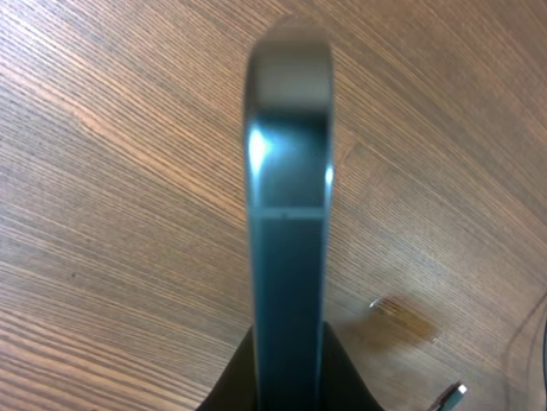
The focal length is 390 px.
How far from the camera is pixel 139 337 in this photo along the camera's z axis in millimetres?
278

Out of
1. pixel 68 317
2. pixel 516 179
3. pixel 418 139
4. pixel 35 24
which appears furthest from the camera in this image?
pixel 516 179

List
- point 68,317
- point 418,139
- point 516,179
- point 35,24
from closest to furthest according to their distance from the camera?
point 35,24
point 68,317
point 418,139
point 516,179

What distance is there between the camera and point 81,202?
24.7 centimetres

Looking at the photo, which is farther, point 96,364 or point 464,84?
point 464,84

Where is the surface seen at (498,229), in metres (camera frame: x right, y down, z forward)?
(0.212, 0.023, 0.349)

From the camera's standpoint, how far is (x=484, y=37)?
0.984 ft

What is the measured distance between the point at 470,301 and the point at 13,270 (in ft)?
1.22

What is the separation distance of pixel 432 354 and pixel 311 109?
381mm

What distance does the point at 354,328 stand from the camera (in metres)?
0.33

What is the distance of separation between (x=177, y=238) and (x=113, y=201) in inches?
1.87

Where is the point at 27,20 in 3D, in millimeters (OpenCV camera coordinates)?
(-136, -102, 219)

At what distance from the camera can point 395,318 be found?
1.110 feet

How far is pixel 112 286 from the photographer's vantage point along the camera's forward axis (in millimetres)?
264

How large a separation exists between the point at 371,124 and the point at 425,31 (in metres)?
0.08

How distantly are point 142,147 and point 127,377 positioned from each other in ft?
0.54

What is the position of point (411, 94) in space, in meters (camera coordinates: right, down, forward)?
(0.107, -0.086, 0.294)

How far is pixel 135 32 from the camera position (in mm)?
235

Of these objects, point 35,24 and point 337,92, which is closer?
point 35,24

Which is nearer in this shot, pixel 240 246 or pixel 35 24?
pixel 35 24

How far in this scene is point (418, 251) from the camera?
32.9 cm

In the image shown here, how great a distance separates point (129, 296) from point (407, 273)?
22.5cm

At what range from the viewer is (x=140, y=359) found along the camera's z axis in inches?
11.09
